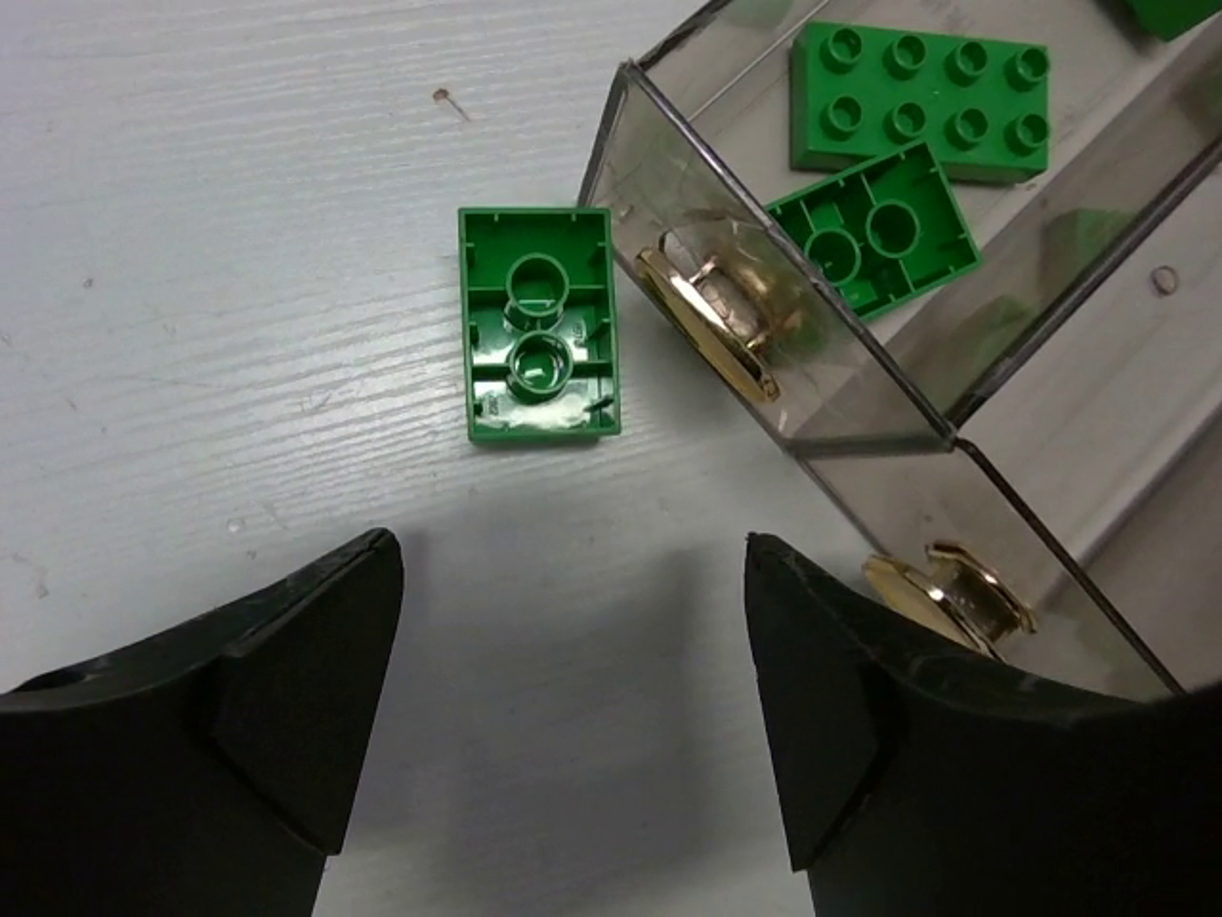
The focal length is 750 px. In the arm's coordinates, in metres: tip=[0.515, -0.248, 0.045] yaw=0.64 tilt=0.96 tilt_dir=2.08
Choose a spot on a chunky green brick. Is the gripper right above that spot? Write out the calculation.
Chunky green brick: pixel (871, 90)
Spot straight below the gripper: (553, 544)
Error right in the picture: about 0.073 m
Error up in the picture: about 0.108 m
Picture right, in the arm's axes = (cos(yaw), sin(yaw)) = (cos(0.64), sin(0.64)) = (0.802, 0.597)
Picture up, in the arm's axes = (-sin(yaw), cos(yaw)) = (-0.597, 0.802)
Move = error right * picture right + error up * picture up = 0.073 * (0.802, 0.597) + 0.108 * (-0.597, 0.802) = (-0.006, 0.130) m
Target = tip + move = (0.515, -0.248) + (-0.006, 0.130) = (0.509, -0.118) m
Length of the move = sqrt((-0.006)^2 + 0.130^2) = 0.130 m
Lined up (within 0.02 m)? 0.130 >= 0.02, so no
